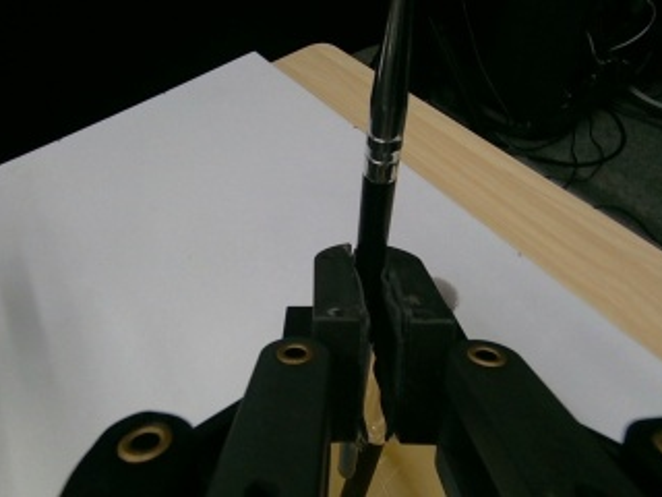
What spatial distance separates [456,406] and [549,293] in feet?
0.924

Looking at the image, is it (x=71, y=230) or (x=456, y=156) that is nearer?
(x=71, y=230)

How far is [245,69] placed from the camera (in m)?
0.520

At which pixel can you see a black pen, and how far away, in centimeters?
(383, 156), 8.1 centimeters

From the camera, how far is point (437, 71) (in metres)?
1.354

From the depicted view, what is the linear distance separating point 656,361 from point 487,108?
123.4 centimetres

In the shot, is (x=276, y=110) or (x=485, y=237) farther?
(x=276, y=110)

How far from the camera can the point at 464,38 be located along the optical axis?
124.3 centimetres

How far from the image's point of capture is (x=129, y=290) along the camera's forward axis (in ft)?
1.134

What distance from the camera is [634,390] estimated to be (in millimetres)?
270

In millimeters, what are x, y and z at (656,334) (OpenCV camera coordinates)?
(223, 59, 313)

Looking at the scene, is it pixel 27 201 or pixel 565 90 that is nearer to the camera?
pixel 27 201

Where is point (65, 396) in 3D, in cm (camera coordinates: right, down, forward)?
(-18.0, 10.0, 29.7)

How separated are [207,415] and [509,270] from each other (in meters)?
0.231

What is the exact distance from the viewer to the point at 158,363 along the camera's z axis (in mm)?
306

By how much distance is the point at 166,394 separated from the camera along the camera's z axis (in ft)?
0.958

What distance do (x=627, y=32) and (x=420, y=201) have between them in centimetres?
134.5

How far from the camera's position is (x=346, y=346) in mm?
76
